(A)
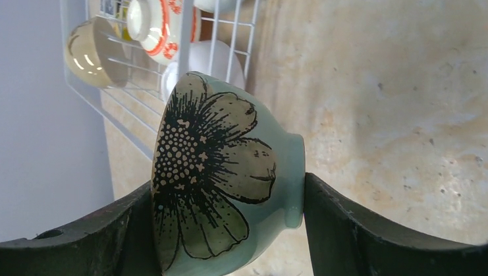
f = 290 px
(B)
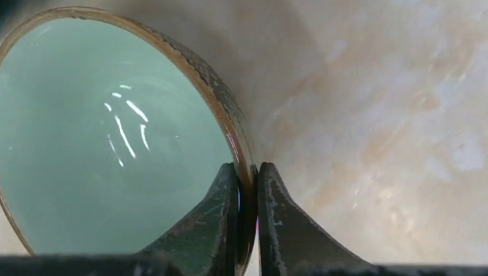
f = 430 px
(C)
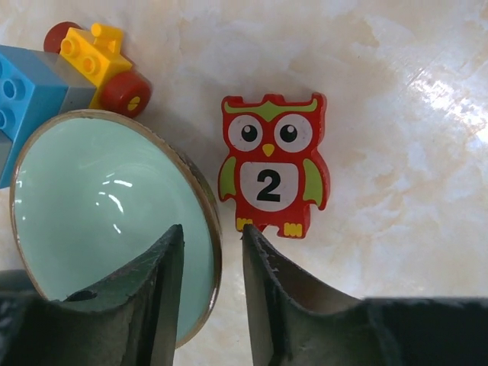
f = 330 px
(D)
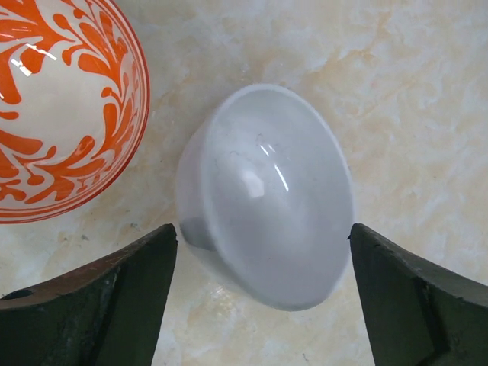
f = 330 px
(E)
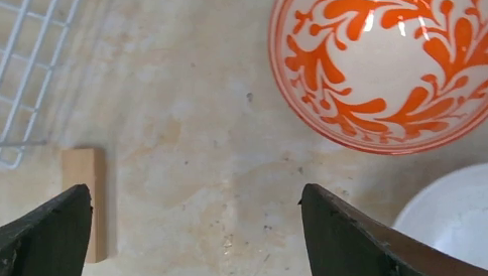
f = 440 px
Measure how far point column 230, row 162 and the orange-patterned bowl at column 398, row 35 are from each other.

0.125 metres

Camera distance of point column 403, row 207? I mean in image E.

0.262 metres

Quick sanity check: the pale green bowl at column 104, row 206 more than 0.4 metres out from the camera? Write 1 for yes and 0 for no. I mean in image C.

0

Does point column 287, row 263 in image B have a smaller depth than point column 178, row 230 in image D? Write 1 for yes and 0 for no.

1

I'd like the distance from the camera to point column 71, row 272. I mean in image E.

0.121 metres

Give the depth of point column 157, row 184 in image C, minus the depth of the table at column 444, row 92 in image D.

-0.058 metres

